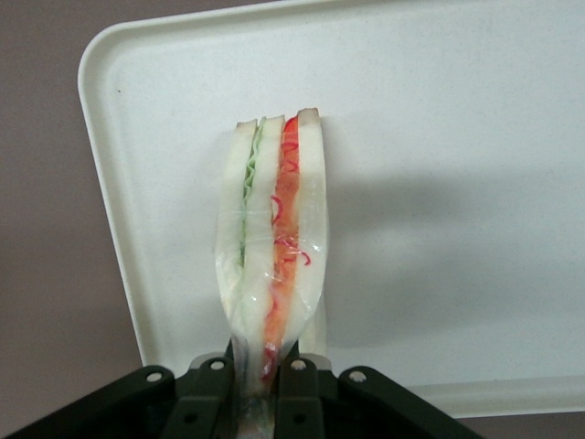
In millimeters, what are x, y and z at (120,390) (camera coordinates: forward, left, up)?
(104, 51, -49)

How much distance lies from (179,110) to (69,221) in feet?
0.352

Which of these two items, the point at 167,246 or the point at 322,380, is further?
the point at 167,246

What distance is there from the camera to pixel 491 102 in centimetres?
20.3

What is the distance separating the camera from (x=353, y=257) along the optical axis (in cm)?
22.8

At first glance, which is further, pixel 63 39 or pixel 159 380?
pixel 63 39

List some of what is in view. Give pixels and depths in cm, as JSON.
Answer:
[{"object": "tray", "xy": [456, 165], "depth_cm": 21.2}, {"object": "sandwich", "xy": [273, 265], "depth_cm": 15.4}]

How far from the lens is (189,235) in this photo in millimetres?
231

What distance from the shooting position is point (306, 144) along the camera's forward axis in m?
0.186

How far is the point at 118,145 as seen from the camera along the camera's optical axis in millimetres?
219

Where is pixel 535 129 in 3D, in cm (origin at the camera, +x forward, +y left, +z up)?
(20.6, -14.0, 5.5)

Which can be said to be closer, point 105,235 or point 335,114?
point 335,114

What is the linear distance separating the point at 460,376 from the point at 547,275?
0.088 metres

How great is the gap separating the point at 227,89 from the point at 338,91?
65mm

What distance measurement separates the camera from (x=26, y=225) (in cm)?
23.7

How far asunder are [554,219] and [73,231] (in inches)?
12.17

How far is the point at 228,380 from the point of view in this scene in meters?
0.110

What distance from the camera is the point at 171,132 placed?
0.216m
